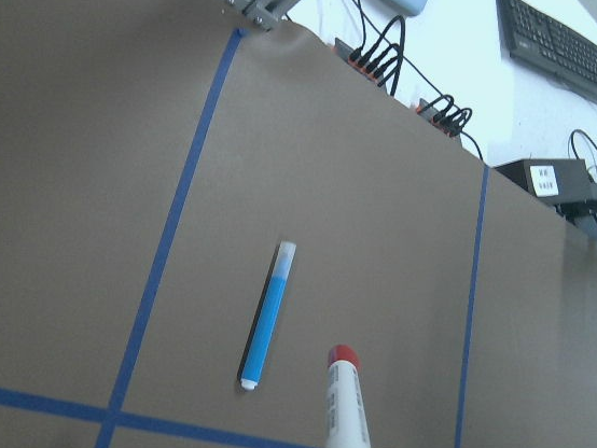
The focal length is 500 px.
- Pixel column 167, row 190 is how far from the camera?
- 426mm.
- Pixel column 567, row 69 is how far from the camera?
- 1053mm.
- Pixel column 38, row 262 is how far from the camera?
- 363mm.
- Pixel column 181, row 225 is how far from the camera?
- 429mm.
